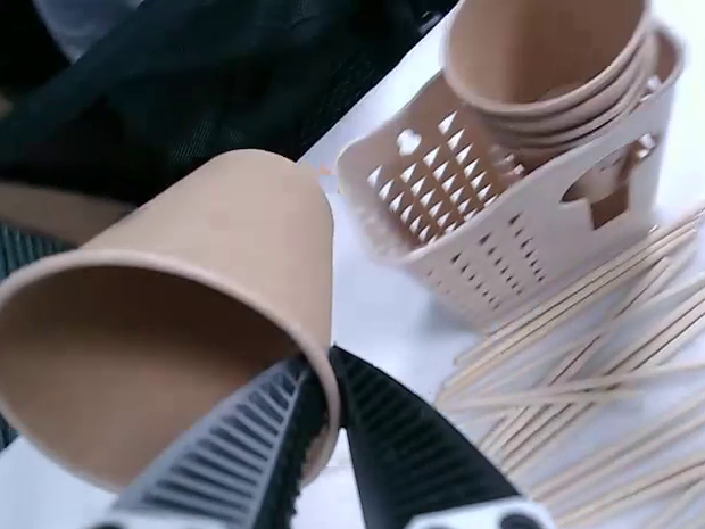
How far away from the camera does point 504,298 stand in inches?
12.28

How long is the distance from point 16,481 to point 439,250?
0.54m

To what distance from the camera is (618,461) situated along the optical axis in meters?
0.29

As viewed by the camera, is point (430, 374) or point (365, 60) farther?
point (365, 60)

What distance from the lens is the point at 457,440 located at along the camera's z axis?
0.10m

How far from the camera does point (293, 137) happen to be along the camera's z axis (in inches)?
24.36

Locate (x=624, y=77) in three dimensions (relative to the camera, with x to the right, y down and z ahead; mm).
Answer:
(96, -66, 184)

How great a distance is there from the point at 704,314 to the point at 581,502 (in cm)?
12.7

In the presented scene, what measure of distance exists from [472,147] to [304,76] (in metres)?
0.31

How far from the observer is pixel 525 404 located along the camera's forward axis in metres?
0.32

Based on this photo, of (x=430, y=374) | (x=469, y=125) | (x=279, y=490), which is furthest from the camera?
(x=430, y=374)

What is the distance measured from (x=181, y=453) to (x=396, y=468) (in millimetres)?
39

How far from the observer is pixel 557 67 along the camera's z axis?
24.3 centimetres

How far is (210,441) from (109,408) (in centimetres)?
8.1

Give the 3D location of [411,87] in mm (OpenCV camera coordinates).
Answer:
(47, -141, 412)

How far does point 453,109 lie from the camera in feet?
0.86

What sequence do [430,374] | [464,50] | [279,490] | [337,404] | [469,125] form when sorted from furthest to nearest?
[430,374], [469,125], [464,50], [337,404], [279,490]

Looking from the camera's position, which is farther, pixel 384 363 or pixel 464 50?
pixel 384 363

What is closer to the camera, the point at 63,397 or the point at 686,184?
the point at 63,397

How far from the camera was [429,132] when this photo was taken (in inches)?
10.67

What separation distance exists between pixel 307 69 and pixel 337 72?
0.04 m

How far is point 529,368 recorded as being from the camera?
0.33 m

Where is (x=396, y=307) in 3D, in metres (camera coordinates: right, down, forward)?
(0.032, 0.031, 0.375)
